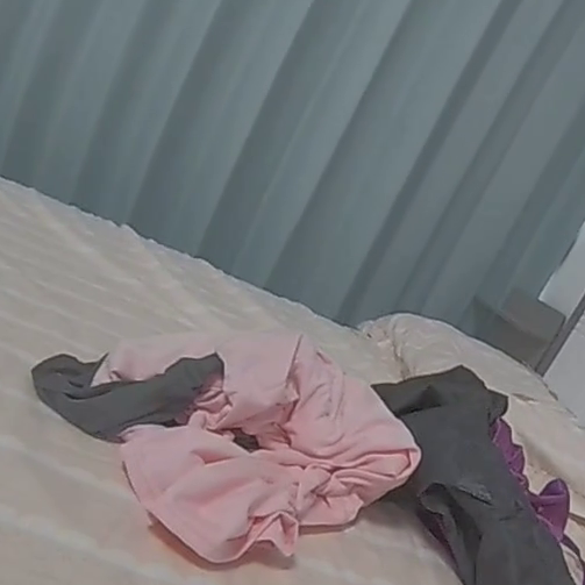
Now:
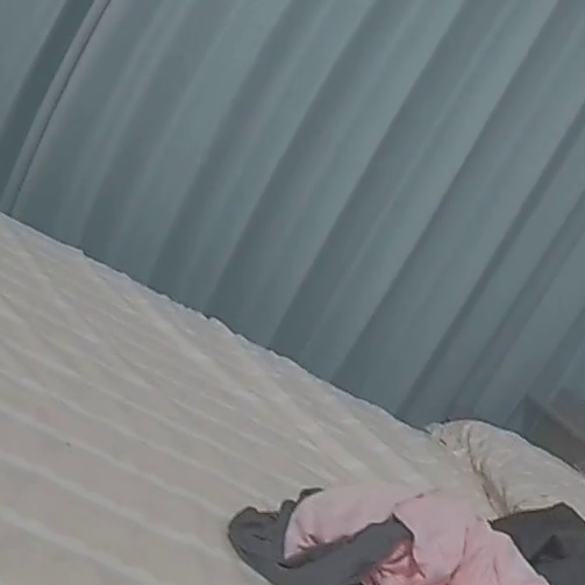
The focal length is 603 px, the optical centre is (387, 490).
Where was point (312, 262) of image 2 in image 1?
[233, 168]
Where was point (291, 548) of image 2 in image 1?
[92, 385]
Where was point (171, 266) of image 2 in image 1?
[93, 186]
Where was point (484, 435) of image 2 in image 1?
[410, 325]
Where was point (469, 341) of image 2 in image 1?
[407, 241]
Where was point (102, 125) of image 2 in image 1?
[16, 52]
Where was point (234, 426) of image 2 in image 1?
[98, 302]
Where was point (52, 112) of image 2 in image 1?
out of view
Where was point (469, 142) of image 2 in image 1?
[388, 32]
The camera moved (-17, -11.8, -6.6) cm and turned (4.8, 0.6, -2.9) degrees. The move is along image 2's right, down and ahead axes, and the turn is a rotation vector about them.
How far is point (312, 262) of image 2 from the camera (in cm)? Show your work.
Match in image 1: (233, 168)
Lens distortion: too large to triangulate
Depth by eye: about 152.5 cm
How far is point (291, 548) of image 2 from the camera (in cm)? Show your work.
Match in image 1: (92, 385)
Lens distortion: too large to triangulate
Depth by eye: about 56.4 cm
